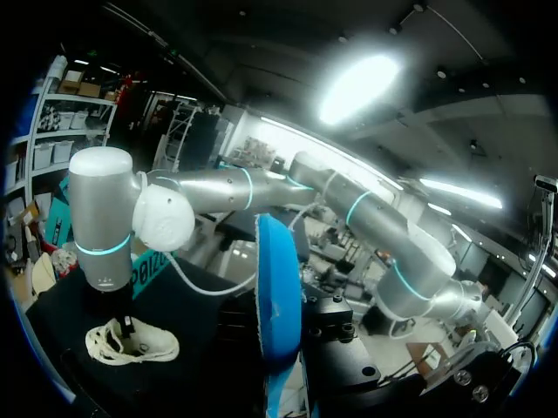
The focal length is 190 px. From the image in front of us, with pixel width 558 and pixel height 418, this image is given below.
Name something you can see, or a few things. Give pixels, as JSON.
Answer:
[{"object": "insole", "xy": [277, 300]}]

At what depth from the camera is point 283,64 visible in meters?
2.692

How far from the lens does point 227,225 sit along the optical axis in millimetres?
1330

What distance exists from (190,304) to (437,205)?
7.099 m

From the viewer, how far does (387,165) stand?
17.515 feet

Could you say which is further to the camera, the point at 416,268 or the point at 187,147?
the point at 187,147

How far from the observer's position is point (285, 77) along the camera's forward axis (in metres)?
3.240

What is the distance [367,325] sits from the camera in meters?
1.750

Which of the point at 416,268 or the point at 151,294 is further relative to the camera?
the point at 151,294

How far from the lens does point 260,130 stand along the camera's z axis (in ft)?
17.671

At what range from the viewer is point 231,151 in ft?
18.051

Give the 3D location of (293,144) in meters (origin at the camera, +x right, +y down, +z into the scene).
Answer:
(0.273, -2.176, 5.446)

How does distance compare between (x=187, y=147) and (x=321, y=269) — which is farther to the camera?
(x=321, y=269)

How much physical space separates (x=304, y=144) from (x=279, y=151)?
0.819 meters

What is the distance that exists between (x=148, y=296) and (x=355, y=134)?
17.152ft

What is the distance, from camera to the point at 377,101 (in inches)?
100.68

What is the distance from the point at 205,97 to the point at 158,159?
2473 millimetres

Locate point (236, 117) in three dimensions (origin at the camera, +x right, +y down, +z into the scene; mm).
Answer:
(-1563, -3195, 5269)
